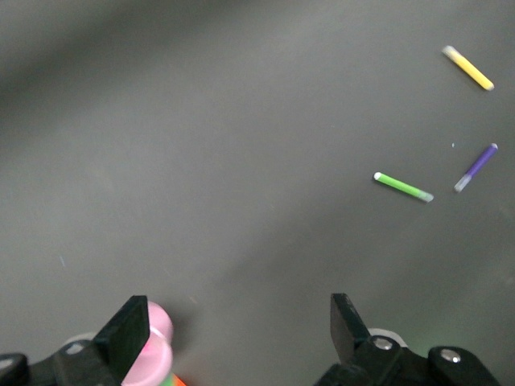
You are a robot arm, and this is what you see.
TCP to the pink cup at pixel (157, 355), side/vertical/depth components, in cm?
The arm brings its fingertips to the pink cup at pixel (157, 355) by translating the gripper 13.9 cm to the left, 19.3 cm down and 27.0 cm forward.

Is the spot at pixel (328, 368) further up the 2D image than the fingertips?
No.

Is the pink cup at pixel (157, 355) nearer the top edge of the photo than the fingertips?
No.

